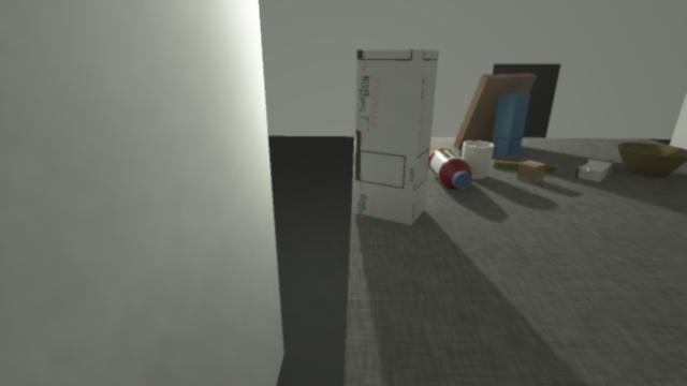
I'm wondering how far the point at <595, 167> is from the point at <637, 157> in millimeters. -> 84
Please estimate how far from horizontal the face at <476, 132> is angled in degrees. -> 70
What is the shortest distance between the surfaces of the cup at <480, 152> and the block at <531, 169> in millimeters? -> 51
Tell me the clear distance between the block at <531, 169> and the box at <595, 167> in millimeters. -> 77
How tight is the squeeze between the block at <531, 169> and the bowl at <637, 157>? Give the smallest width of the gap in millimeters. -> 187
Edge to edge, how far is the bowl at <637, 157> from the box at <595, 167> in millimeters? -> 25
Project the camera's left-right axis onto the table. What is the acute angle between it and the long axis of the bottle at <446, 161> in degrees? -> 88
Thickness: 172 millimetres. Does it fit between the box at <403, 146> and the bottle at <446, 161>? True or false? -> False
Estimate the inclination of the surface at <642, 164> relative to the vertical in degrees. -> 29
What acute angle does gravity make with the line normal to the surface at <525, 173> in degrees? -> 90
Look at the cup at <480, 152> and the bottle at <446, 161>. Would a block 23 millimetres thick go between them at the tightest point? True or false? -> False
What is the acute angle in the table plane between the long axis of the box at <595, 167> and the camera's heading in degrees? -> 46
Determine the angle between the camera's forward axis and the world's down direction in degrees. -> 69
